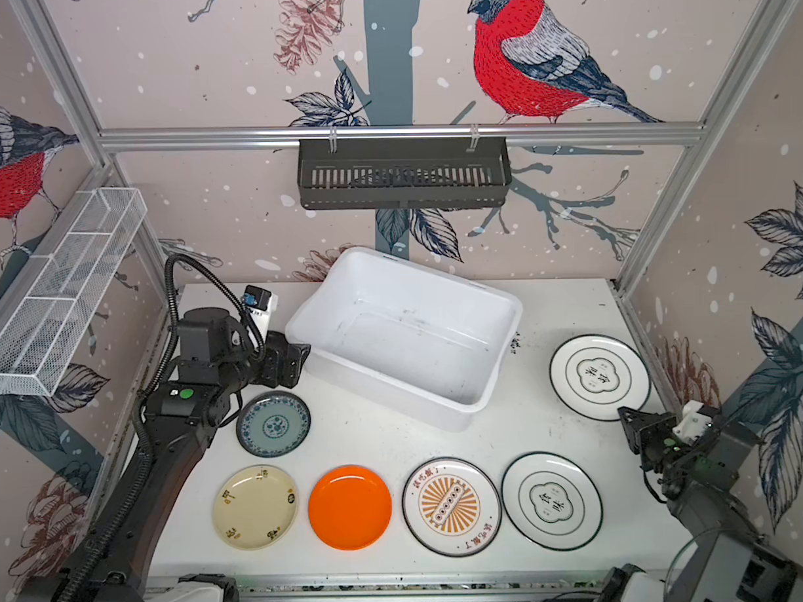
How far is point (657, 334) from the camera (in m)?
1.14
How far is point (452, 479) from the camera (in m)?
0.90
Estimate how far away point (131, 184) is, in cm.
104.0
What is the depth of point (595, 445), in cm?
94.7
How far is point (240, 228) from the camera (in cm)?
114.5
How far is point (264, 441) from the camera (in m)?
0.96
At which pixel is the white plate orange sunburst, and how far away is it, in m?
(450, 506), 0.868 m
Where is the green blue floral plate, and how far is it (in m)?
(273, 424), 0.985 m
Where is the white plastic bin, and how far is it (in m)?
(423, 340), 1.128 m
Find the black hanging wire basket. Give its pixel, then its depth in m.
(383, 173), 1.071 m
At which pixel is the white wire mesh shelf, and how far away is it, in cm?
(76, 257), 85.4 cm
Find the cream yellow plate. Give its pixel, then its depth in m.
(256, 503), 0.876 m
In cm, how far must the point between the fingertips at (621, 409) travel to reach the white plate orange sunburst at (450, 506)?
36.1
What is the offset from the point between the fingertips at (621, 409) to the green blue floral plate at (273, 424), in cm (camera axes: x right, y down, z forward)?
-66.4, 4.9, 10.9
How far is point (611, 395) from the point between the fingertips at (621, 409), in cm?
3.2
